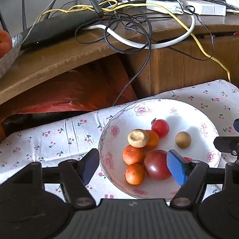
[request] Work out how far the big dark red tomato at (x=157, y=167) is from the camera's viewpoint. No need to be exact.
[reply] 20 cm
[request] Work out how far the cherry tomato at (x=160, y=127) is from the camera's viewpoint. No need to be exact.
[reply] 26 cm
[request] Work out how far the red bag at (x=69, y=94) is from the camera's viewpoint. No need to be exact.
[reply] 32 cm
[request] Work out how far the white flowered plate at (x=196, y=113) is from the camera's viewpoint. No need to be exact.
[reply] 27 cm
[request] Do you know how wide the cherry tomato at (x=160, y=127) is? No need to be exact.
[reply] 3 cm
